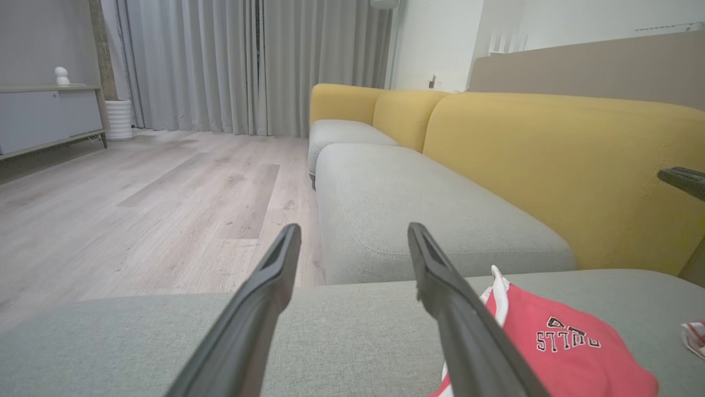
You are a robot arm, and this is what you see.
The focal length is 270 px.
Prompt: How far does the surface at <373, 148> lie from the point of view of this shot?
Response: 1.3 meters

Prompt: Could you figure out which of the surface at <209, 199> and the surface at <108, 283> is farther away?
Response: The surface at <209, 199>

Prompt: i need the depth for the surface at <239, 46>
Response: 3.0 meters

Prompt: From this vantage point, how far off is the surface at <145, 285>?
Response: 0.8 meters

Prompt: From this vantage point, how far off is the surface at <337, 144>?
Response: 1.4 meters

Prompt: Could you estimate how far the surface at <288, 141> is from the camera?
Response: 3.2 meters

Prompt: Report the point-to-point distance between the surface at <337, 144> and the surface at <209, 199>.
Response: 0.8 meters

